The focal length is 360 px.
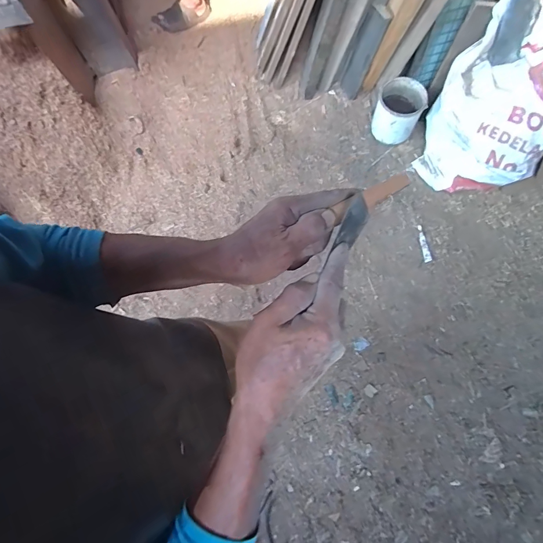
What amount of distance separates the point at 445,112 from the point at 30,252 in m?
1.413

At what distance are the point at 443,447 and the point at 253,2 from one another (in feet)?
6.951

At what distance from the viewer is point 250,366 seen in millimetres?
281

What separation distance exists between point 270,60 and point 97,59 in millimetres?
719

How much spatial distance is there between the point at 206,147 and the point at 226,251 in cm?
138.3

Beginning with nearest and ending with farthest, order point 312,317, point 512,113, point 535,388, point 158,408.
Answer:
1. point 312,317
2. point 158,408
3. point 512,113
4. point 535,388

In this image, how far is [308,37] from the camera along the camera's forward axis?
136.9cm

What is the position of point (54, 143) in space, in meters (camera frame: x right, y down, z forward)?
(-0.844, -0.497, 1.380)

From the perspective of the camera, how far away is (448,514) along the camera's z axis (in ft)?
3.959

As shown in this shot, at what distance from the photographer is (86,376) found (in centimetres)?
27.4

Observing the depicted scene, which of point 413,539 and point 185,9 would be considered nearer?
point 413,539

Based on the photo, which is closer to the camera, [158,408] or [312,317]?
[312,317]

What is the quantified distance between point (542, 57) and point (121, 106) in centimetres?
163.1

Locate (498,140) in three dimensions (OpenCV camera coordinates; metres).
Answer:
(0.773, -0.448, 1.213)

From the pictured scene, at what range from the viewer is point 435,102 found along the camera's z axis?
1405 mm

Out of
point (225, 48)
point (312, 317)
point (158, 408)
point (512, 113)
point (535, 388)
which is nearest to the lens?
point (312, 317)

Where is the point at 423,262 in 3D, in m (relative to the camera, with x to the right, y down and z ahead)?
(0.618, -0.036, 1.442)

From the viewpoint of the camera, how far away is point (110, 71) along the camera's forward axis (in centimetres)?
152.1

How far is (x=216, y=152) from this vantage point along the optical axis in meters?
1.572

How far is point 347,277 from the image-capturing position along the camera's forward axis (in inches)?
55.39

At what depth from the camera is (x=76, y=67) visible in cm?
147.4

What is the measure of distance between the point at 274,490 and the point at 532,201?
151.5 centimetres

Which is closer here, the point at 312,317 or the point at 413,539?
the point at 312,317
